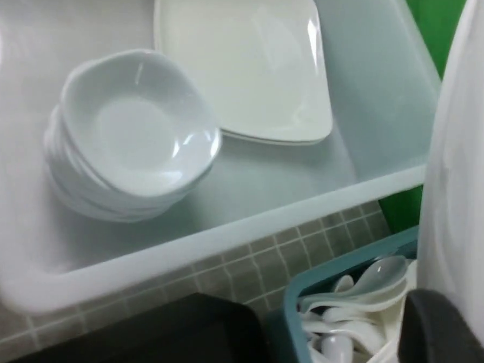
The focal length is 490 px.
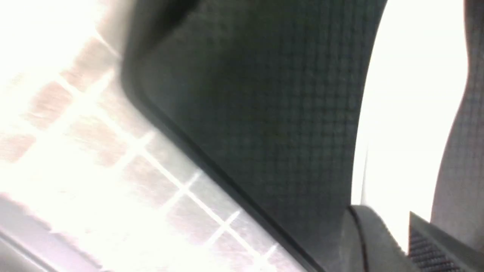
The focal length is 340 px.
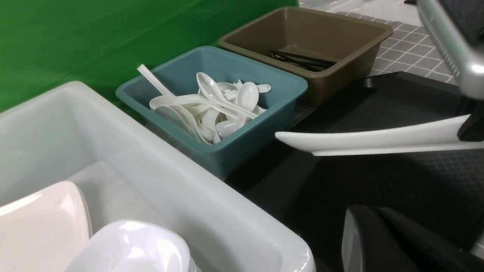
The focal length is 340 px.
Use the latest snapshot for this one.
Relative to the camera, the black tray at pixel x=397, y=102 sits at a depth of 24.0 inches.
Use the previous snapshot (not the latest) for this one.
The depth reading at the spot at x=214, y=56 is 10.5 inches.
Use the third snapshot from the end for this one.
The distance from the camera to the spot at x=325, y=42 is 26.7 inches.
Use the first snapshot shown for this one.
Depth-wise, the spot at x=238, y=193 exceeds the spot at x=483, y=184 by 18.6 inches.
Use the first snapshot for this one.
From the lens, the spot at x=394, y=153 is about 23.7 inches away.
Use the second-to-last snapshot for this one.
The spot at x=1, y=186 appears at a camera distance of 9.7 inches.
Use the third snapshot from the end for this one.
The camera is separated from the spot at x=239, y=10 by 25.6 inches.
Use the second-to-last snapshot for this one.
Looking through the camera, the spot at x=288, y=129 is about 11.6 inches away.
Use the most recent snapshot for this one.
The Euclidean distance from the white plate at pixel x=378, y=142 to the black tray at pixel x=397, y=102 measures 12.4 inches.
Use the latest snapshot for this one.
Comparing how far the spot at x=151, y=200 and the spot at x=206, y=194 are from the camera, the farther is the spot at x=151, y=200.
